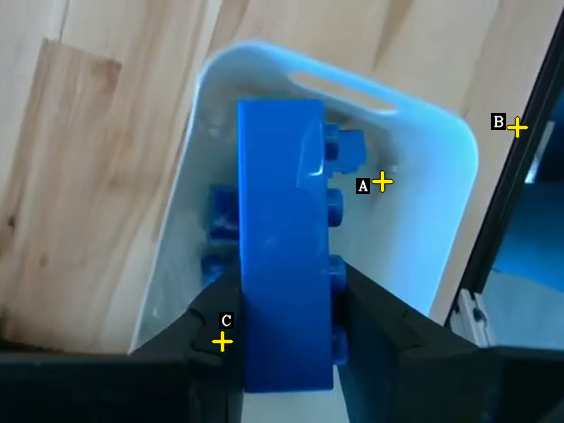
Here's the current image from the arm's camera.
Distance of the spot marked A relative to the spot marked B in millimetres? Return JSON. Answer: {"value_mm": 126}
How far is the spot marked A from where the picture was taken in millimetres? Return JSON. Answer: {"value_mm": 262}
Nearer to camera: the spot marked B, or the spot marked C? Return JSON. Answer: {"value": "spot marked C"}
